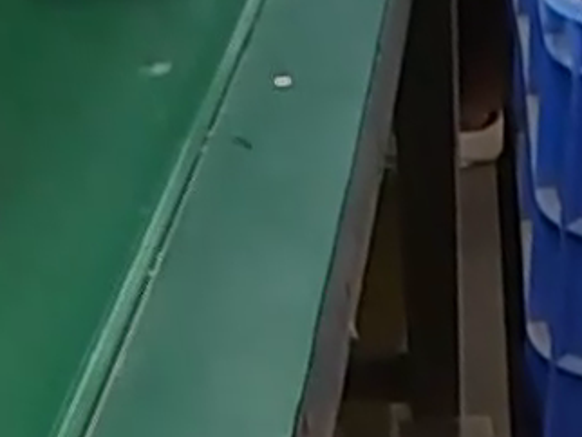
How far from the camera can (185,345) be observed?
35.4 centimetres

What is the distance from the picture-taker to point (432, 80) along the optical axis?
3.617 feet

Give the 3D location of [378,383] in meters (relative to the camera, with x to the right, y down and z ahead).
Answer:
(0.087, 0.164, 1.285)

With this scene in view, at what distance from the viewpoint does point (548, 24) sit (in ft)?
1.974

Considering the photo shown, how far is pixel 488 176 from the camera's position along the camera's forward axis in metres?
1.747

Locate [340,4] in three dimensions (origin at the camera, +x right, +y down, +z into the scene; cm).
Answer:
(2.0, -8.6, 52.2)

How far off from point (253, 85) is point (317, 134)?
0.115ft

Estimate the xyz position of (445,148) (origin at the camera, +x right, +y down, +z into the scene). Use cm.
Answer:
(14.0, -6.3, 117.8)

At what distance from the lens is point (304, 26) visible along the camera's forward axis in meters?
0.501

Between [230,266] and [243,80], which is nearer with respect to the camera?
[230,266]

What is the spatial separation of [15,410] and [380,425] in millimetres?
969

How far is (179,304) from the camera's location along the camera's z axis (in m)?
0.371

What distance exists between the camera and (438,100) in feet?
3.696

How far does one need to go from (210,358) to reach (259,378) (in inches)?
0.71

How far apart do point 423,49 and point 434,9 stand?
0.156 ft

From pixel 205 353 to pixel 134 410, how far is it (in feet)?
0.094

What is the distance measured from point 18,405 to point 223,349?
0.184 ft

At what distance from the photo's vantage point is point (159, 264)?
1.272ft

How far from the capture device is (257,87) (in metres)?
0.468
